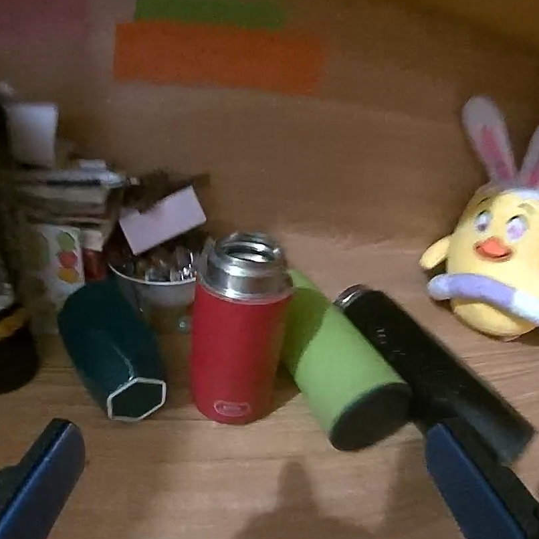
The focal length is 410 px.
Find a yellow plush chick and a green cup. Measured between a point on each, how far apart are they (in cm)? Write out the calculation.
Yellow plush chick: at (506, 255), depth ~ 37.5 cm
Green cup: at (357, 397), depth ~ 24.6 cm
Difference in the image plane ~ 23.1 cm
Depth difference = 37.5 - 24.6 = 12.9 cm
Distance = sqrt(difference in the image plane**2 + depth difference**2) = sqrt(23.1**2 + 12.9**2) = 26.5 cm
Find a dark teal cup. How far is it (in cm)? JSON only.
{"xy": [112, 348], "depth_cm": 25.9}
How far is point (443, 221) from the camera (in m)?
0.491
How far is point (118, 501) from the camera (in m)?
0.221
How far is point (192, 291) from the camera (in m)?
0.366
